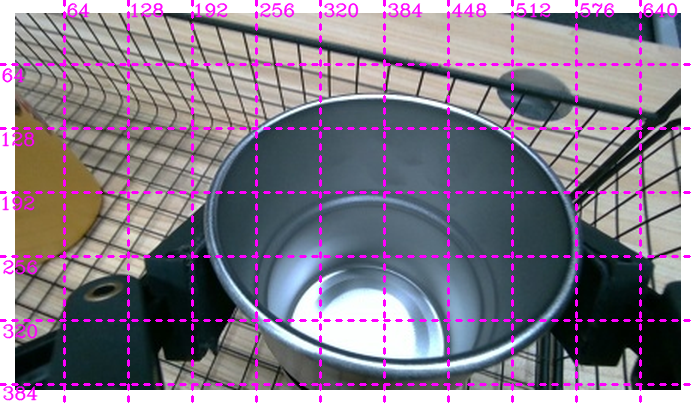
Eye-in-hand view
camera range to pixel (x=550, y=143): 207 mm
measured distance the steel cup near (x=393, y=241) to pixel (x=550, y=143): 147 mm
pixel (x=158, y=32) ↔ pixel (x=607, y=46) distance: 339 mm
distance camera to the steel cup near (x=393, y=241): 122 mm
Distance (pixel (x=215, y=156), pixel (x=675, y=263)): 251 mm
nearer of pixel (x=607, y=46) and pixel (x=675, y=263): Pixel (x=675, y=263)
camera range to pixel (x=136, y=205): 184 mm
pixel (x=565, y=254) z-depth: 68 mm
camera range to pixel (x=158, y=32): 259 mm
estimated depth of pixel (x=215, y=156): 200 mm
